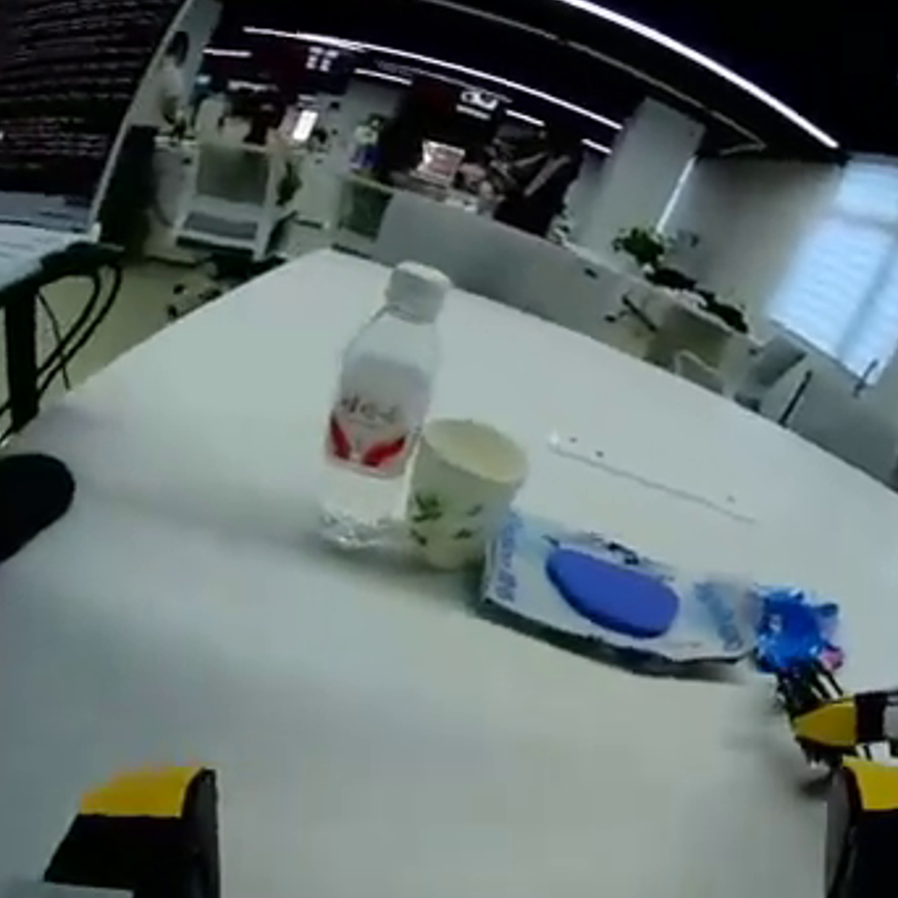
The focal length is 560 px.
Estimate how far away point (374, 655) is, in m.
0.29
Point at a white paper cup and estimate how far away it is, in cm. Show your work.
Pixel: (468, 468)
Endpoints: (437, 564), (484, 422)
Size in pixels = sqrt((484 - 437)**2 + (564 - 422)**2) = 150 px
Real size ~ 9.8 cm
Distance from the camera = focal length * real size / size in pixels = 560 * 9.8 / 150 = 36.6 cm
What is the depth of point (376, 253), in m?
1.06
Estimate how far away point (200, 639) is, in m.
0.25
